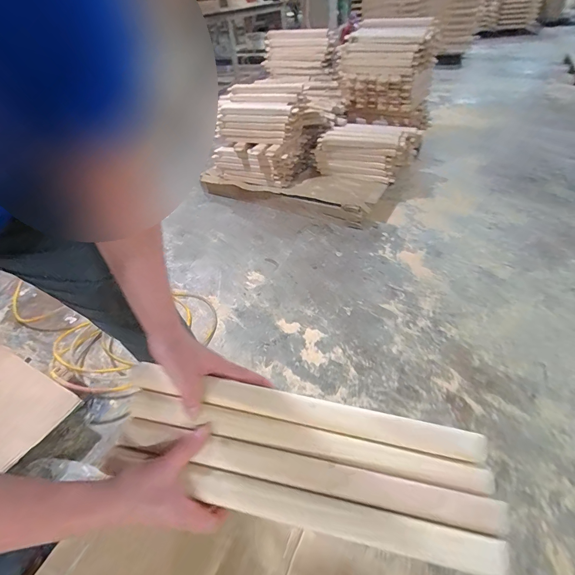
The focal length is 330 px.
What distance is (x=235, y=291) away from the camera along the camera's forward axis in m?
1.28

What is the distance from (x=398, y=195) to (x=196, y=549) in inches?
68.23

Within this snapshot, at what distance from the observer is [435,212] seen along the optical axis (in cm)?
158.1

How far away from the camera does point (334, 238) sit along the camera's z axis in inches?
58.64

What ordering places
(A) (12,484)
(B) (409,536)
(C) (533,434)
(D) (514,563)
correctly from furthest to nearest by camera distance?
(C) (533,434) > (D) (514,563) > (B) (409,536) > (A) (12,484)

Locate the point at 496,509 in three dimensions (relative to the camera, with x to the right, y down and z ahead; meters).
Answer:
(0.216, 0.231, 0.341)

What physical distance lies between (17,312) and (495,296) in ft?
5.88

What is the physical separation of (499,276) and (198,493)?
1286 mm

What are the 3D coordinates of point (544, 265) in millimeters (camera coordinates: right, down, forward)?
(982, -84, 1255)

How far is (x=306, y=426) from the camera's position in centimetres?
37.9

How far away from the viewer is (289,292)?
1253 mm

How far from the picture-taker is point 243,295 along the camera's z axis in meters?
1.26

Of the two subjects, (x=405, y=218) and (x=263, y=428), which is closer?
(x=263, y=428)

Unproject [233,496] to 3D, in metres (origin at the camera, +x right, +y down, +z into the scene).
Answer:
(-0.056, 0.216, 0.340)

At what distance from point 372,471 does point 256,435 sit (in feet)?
0.44

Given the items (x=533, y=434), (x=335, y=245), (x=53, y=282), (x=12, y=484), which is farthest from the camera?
(x=335, y=245)

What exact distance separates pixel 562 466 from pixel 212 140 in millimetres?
1786

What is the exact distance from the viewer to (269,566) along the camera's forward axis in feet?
1.85

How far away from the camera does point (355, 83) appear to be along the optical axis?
1634 millimetres

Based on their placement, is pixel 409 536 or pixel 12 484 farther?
pixel 409 536

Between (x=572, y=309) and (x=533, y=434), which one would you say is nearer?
(x=533, y=434)

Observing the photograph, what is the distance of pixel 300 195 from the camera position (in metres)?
1.57

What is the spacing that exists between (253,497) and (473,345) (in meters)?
0.91
